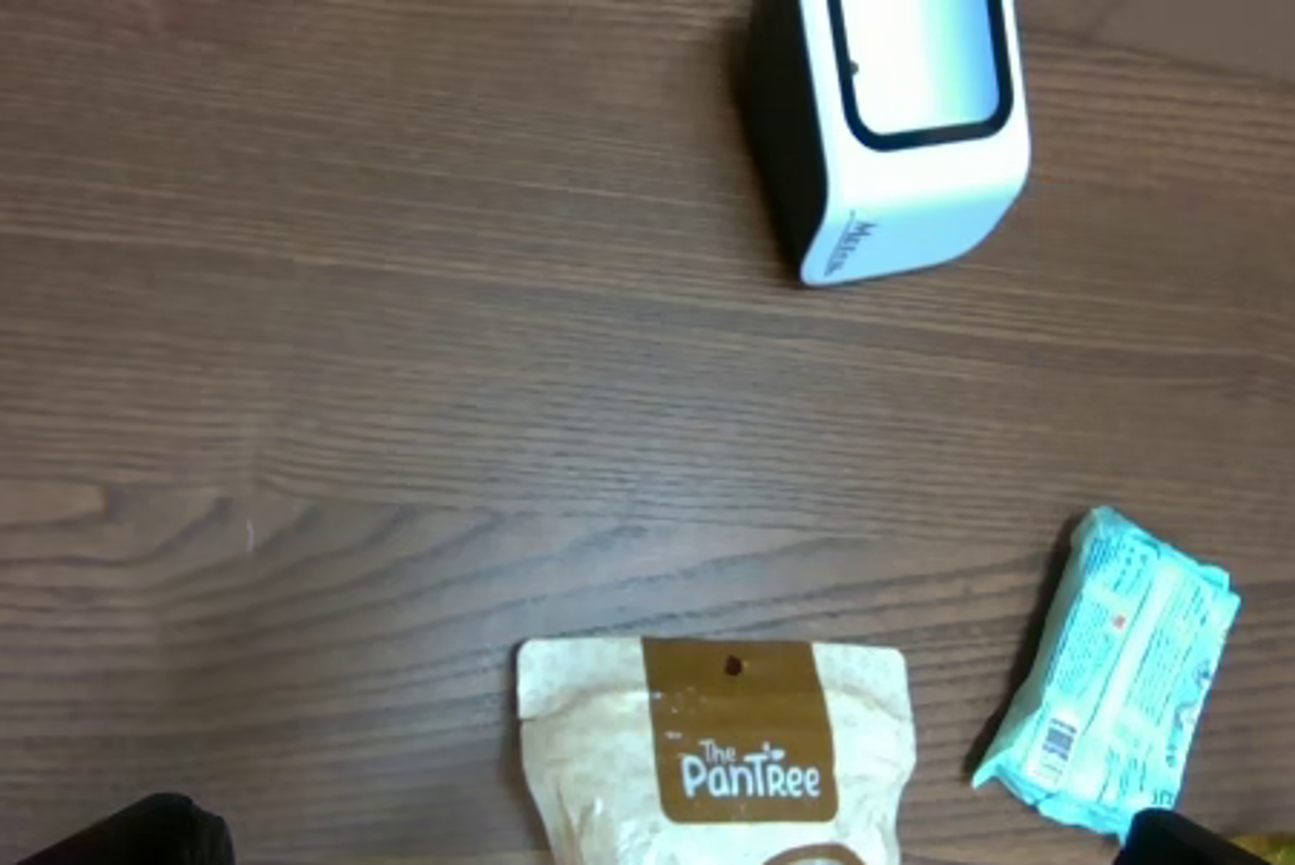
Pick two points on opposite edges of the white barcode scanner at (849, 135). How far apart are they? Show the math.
True size ~ 10.5 cm
Edges: (754, 148), (1025, 113)
Size in the image = sqrt((1025 - 754)**2 + (148 - 113)**2) = 273 px
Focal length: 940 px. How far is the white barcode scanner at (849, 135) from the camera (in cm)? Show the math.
Distance = focal length * true size / size in the image = 940 * 10.5 / 273 = 36.2 cm
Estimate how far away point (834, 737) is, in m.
0.337
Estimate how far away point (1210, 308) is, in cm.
44.4
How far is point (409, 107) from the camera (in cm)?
36.5
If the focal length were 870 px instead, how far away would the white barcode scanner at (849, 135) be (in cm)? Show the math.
Distance = focal length * true size / size in the image = 870 * 10.5 / 273 = 33.5 cm
